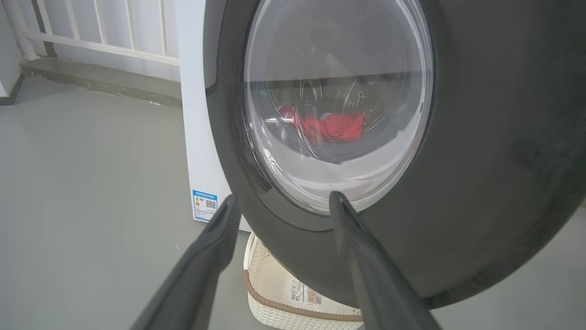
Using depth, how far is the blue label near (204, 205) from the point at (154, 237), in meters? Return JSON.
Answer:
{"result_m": 0.147}
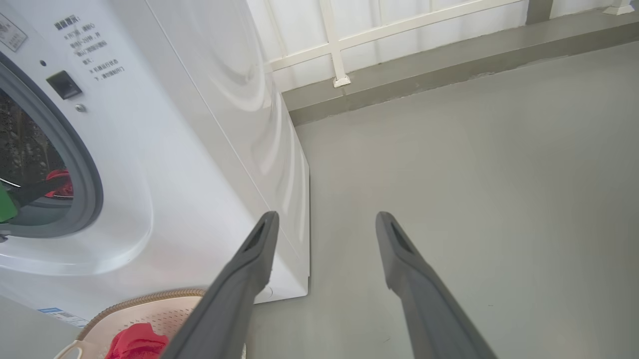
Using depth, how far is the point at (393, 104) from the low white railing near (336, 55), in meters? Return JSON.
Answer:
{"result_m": 0.327}
